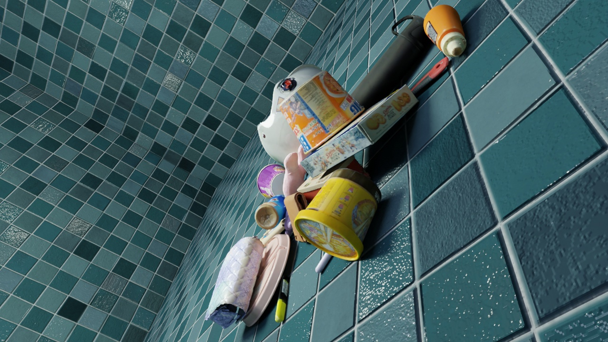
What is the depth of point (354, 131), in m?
0.806
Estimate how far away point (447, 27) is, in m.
0.758
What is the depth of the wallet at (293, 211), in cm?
94.8
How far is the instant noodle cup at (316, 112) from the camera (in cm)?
87.5
